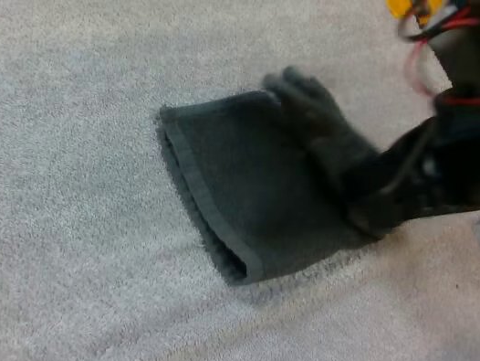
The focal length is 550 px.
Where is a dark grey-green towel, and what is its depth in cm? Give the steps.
Position in the image: (267, 218)
Endpoints: (213, 101), (302, 269)
Size in pixels = sqrt((302 - 213)**2 + (269 - 101)**2) = 190 px
Real size ~ 15.4 cm
Depth = focal length * real size / size in pixels = 550 * 15.4 / 190 = 44.6 cm
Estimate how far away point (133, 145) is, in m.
0.42
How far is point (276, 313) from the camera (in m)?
0.43
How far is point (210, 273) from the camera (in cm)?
41.4
